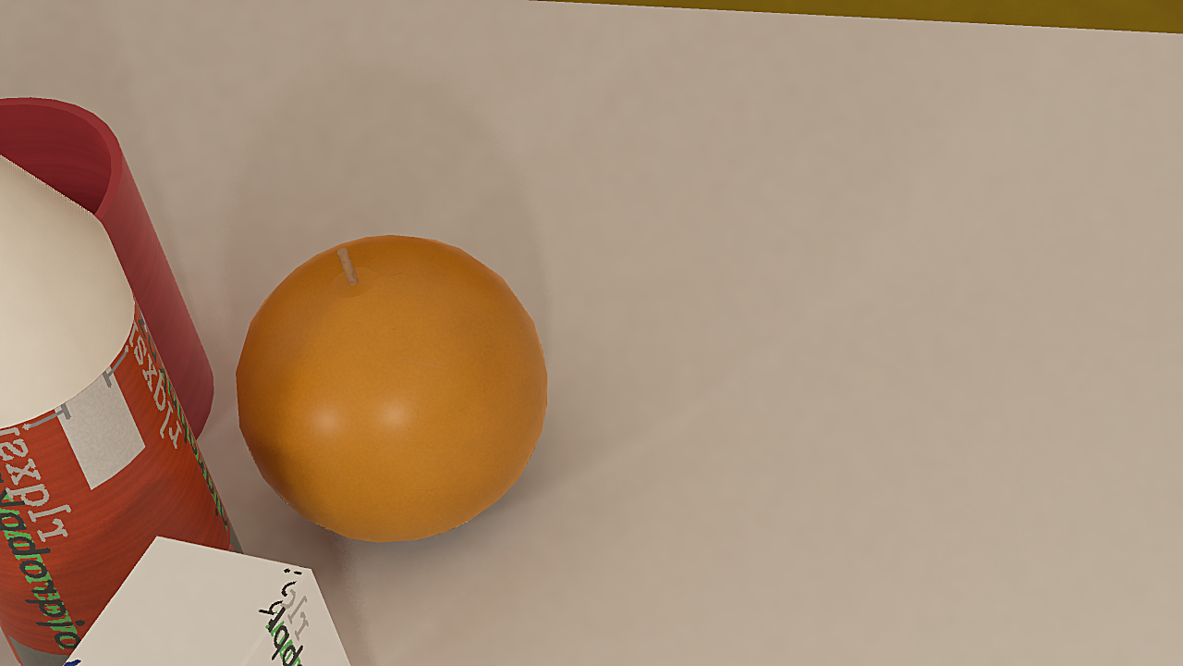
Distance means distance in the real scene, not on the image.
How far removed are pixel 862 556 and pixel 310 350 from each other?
14.4cm

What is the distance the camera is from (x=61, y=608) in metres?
0.79

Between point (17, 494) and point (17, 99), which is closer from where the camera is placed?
point (17, 494)

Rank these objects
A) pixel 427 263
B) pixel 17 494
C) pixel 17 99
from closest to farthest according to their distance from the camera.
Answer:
pixel 17 494 → pixel 427 263 → pixel 17 99

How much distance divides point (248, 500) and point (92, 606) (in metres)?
0.09

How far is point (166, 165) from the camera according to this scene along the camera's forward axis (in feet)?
3.25

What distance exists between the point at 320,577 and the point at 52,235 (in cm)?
14.0

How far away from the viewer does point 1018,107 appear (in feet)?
3.01

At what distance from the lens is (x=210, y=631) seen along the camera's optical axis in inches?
28.00

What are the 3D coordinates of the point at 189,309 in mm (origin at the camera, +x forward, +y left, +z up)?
(936, 114, 7)

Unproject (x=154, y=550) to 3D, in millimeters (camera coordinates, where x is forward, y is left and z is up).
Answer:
(734, 97, -48)

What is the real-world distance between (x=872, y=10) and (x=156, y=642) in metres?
1.88

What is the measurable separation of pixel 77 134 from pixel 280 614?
22.0cm

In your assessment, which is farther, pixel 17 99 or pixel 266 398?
pixel 17 99

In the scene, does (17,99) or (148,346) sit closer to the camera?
(148,346)

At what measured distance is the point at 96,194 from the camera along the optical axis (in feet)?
2.96

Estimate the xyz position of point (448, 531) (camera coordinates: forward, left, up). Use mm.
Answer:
(845, 37, -51)

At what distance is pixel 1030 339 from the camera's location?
848 millimetres

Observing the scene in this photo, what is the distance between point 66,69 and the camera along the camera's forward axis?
103.9cm

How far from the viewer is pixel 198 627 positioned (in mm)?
713

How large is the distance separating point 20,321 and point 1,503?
2.02 inches

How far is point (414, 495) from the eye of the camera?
31.74 inches

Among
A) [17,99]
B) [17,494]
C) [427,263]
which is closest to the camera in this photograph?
[17,494]
